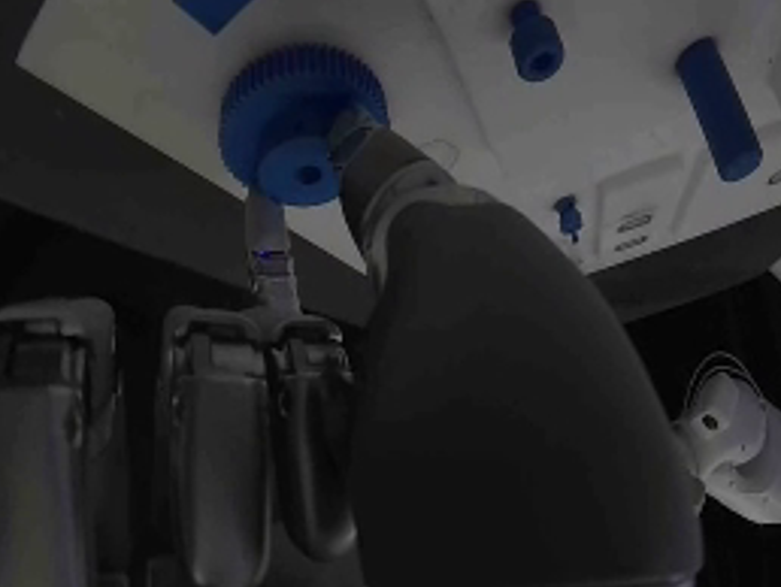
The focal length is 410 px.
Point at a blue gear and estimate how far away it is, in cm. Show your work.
Position in the image: (280, 110)
Opposite edges: (252, 185), (343, 53)
Size in pixels = √((343 − 252)² + (185 − 53)²) = 160 px
Real size ≈ 5.2 cm
Distance from the camera = focal length × real size / size in pixels = 410 × 5.2 / 160 = 13.3 cm
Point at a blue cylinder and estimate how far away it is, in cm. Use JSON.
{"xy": [703, 74], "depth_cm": 9.7}
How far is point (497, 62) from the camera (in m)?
0.110
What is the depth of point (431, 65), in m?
0.129
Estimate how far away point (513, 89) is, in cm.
12.1
